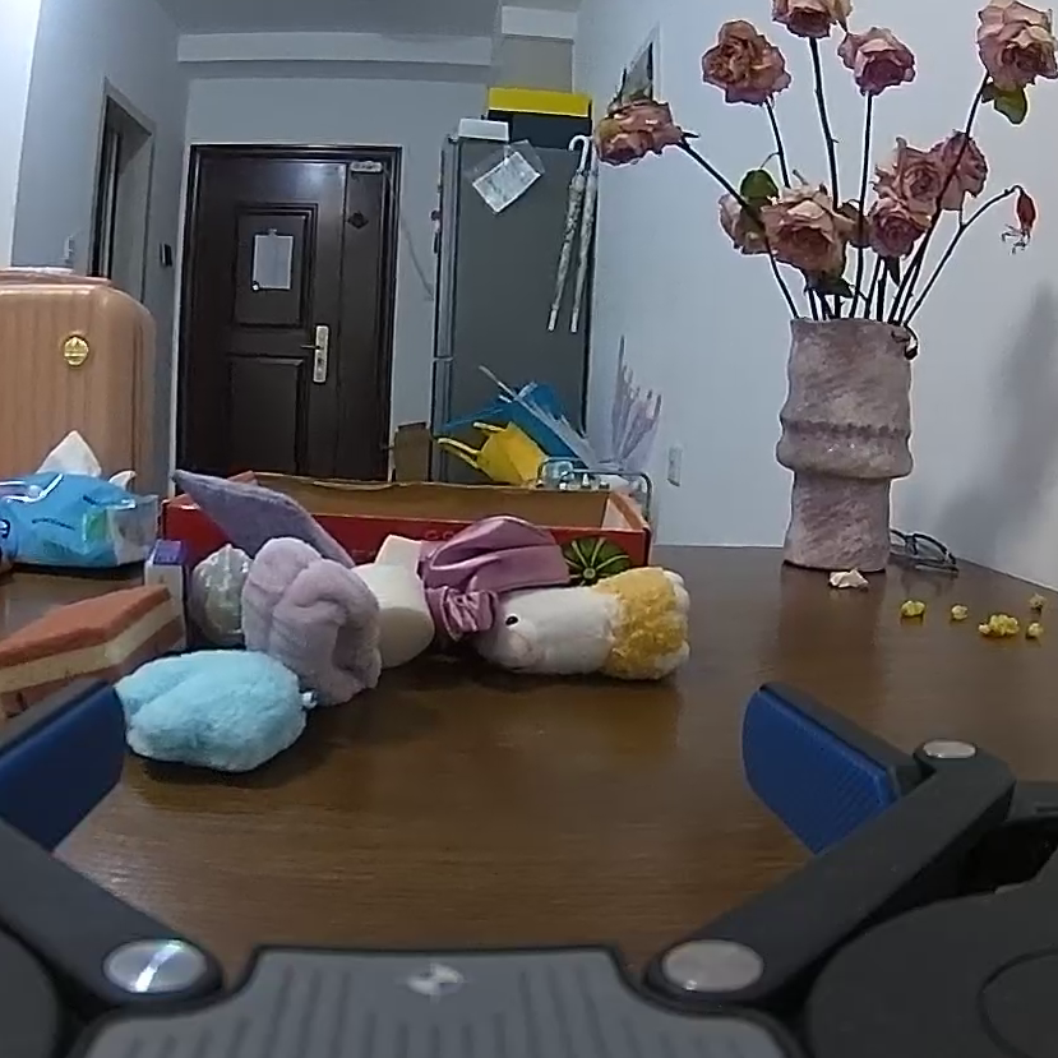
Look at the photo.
(1) Ignore everything else; how wide is the lilac plush located at (317,617) in metres?
Solution: 0.053 meters
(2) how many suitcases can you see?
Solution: there is one suitcase.
(3) Of the two, the light blue plush located at (215,708) and the pink scrunchie located at (495,572), which one is farther back?
Solution: The pink scrunchie
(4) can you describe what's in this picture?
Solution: a robot gripper faces a wooden table with plush toys, a red box, a tissue pack and a vase of dried-looking roses, with a dark door and a fridge in the background.
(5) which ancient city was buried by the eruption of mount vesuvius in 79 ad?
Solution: pompeii was buried by that eruption.
(6) Compute the depth of the lilac plush located at (317,617) in camera coordinates. Answer in metres.
Solution: 0.409 meters
(7) Could you tell me how long the lilac plush located at (317,617) is in the real world in metres?
Solution: 0.079 meters
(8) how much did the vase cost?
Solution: can't tell from the photo
